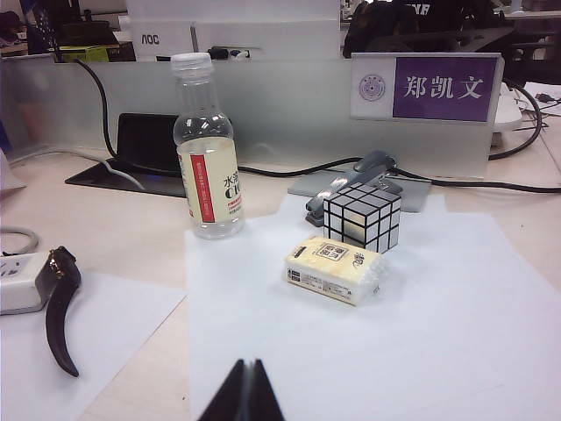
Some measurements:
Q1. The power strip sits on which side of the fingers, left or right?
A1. Left

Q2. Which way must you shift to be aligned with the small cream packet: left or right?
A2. Right

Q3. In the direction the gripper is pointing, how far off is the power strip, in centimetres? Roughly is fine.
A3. 21 cm

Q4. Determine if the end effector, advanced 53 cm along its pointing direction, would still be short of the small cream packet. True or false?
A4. False

